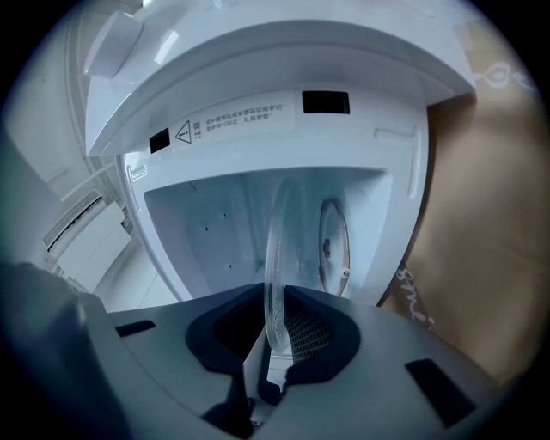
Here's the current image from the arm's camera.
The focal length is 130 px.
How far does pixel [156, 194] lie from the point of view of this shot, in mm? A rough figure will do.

89

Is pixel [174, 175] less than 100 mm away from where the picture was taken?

yes

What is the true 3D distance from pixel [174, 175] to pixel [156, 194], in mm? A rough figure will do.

45

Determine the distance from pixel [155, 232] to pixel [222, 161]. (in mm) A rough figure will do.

96

